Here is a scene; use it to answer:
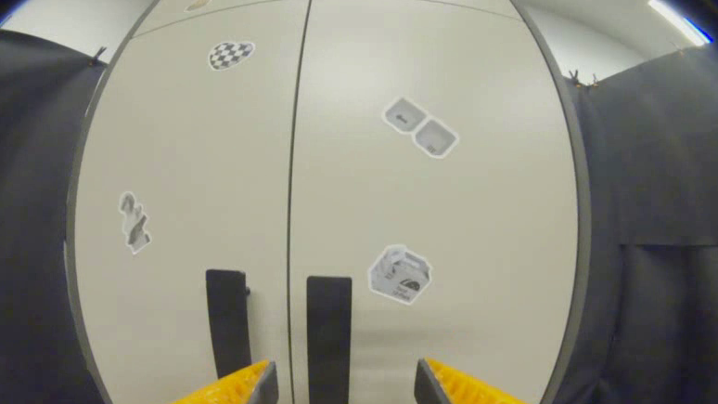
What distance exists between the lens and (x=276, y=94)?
240 millimetres

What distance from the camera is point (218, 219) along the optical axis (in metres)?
0.220

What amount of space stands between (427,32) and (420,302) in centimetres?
29.0

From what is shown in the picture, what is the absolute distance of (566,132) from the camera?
23.5 cm

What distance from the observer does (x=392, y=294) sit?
0.215 metres

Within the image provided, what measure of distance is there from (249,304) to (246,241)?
5.8 cm

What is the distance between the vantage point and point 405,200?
0.738ft

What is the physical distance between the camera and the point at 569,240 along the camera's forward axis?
0.220 metres

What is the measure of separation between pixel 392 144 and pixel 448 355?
200 mm

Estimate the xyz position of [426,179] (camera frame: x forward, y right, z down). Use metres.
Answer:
(0.228, 0.052, -0.021)

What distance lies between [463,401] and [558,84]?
32.9 cm

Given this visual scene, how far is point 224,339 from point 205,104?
229 mm

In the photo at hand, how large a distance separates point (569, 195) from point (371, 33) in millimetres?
250

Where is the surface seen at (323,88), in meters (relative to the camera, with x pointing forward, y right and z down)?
(0.240, -0.029, -0.112)

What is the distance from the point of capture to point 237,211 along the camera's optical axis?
0.729 feet

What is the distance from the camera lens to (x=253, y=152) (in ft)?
0.754

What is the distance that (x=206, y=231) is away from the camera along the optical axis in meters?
0.219

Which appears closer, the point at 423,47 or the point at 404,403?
the point at 404,403

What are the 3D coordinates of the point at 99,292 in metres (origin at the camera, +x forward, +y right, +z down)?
(0.205, -0.266, 0.090)
